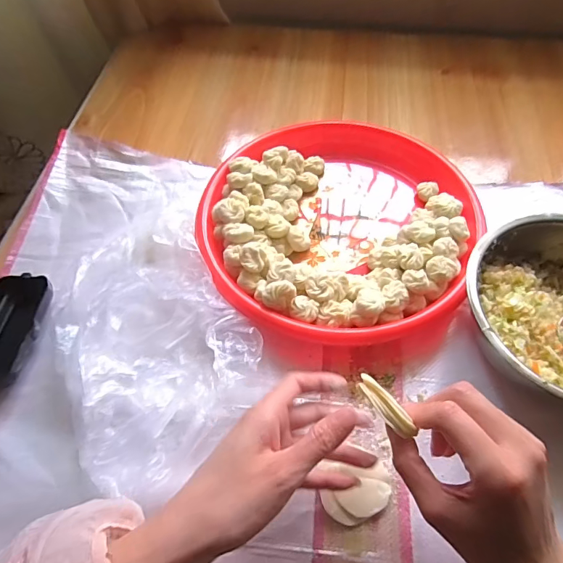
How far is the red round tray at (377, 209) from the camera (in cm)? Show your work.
Opposite edges: (194, 232), (486, 232)
Physical span: about 31.9 cm
Span in pixels = 486 - 194 = 292 px
Focal length: about 420 px
Depth = focal length * physical span / span in pixels = 420 * 31.9 / 292 = 45.9 cm
